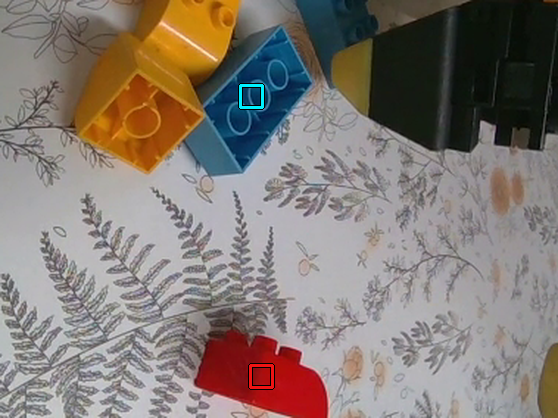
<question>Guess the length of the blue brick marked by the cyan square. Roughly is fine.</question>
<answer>~68 millimeters.</answer>
